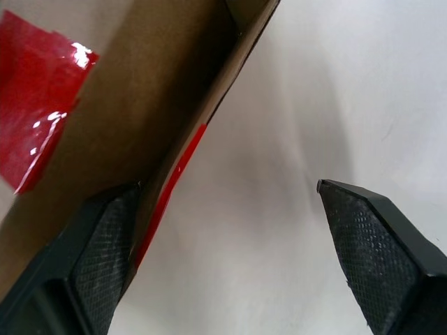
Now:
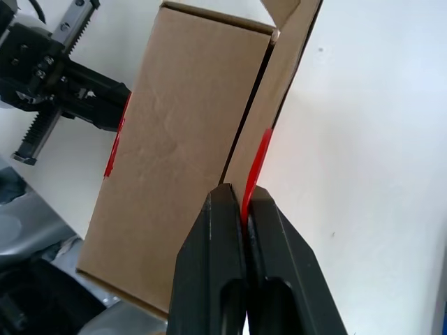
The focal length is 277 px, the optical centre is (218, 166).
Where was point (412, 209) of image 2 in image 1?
out of view
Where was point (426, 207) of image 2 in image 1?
out of view
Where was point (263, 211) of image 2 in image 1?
on the gripper
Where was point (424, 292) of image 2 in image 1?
out of view
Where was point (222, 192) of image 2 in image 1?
on the gripper
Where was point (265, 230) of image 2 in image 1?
on the gripper
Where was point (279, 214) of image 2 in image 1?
on the gripper
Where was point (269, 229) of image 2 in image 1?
on the gripper
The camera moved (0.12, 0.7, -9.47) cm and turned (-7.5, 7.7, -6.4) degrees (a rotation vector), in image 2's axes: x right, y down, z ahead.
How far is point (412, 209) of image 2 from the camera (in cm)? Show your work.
Same point in image 1: out of view, so can't triangulate
Depth by eye ≈ 19.7 cm
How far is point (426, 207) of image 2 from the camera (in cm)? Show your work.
Same point in image 1: out of view, so can't triangulate
Depth by eye ≈ 19.6 cm
